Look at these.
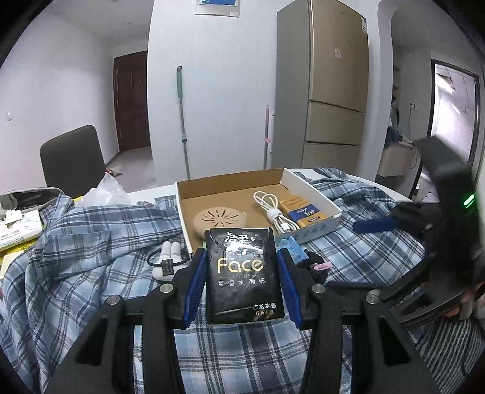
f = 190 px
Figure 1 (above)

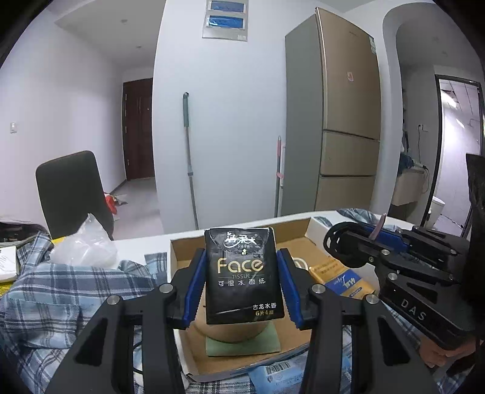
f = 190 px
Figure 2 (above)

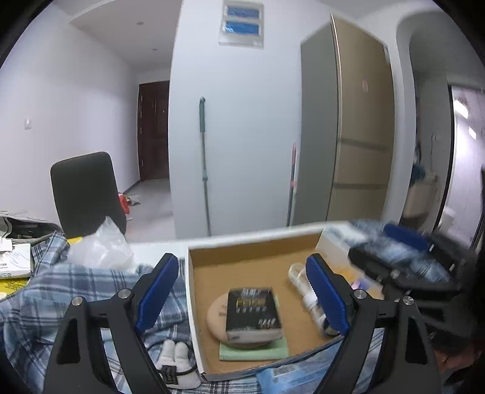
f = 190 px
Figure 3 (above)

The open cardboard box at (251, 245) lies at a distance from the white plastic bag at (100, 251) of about 241 mm.
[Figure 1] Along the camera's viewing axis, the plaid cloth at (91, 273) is 172 mm out.
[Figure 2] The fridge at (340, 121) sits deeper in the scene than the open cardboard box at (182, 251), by 592 mm.
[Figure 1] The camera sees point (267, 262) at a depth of 115 mm.
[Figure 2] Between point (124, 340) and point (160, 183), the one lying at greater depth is point (160, 183).
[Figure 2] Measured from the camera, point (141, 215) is 2076 mm away.
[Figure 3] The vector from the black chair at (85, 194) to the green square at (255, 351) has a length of 922 mm.
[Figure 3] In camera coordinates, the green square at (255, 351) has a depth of 142 mm.
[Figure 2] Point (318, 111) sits 872 mm from the camera.
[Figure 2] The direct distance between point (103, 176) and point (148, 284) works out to 3087 mm.
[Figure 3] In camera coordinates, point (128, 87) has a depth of 2490 mm.
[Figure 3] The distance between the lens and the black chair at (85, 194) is 643 mm.
